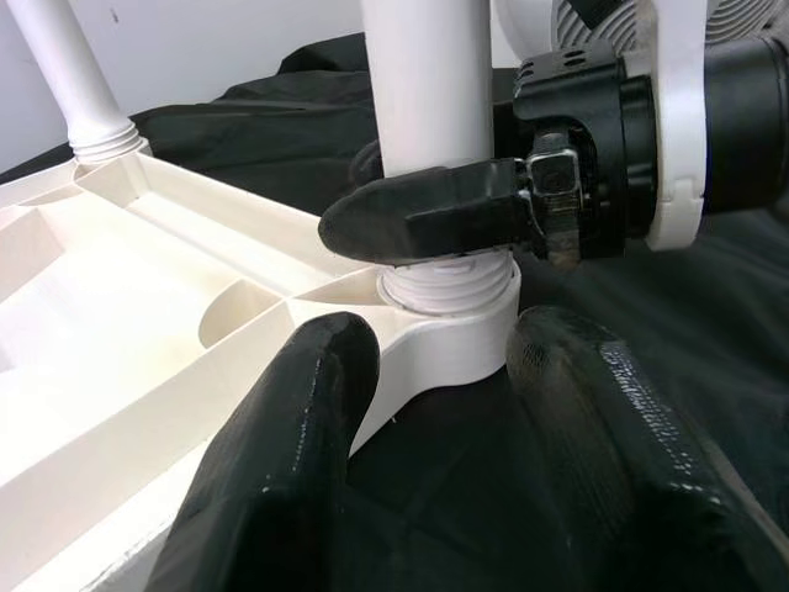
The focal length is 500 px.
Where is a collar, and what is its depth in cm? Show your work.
Position in the image: (450, 286)
Edges: (383, 298), (514, 275)
Apparent size = √((514 - 383)² + (298 - 275)²) = 133 px
Physical size ≈ 4.9 cm
Distance from the camera = focal length · physical size / apparent size = 500 · 4.9 / 133 = 18.4 cm
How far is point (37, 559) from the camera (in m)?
0.145
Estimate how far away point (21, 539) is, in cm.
14.3
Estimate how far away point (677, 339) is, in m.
0.203
